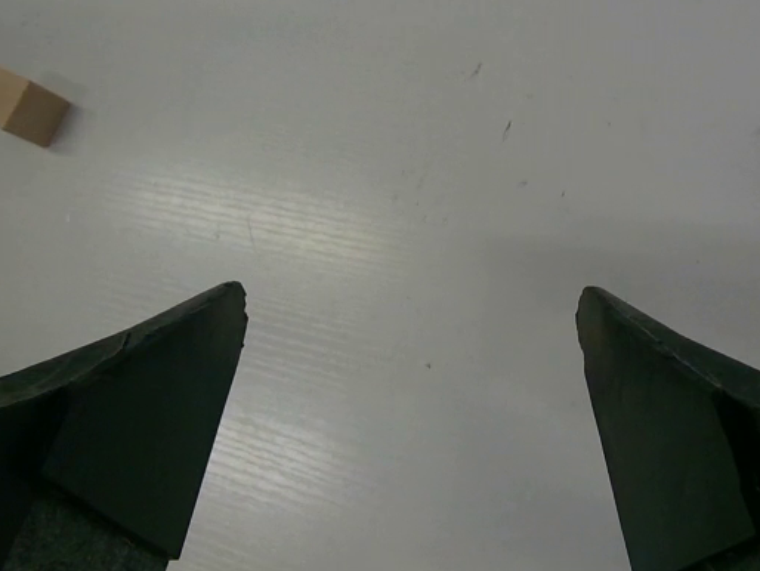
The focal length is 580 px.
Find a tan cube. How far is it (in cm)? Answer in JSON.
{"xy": [6, 99], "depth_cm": 30.1}
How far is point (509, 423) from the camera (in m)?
0.264
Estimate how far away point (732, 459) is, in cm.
7.2
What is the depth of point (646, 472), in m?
0.100
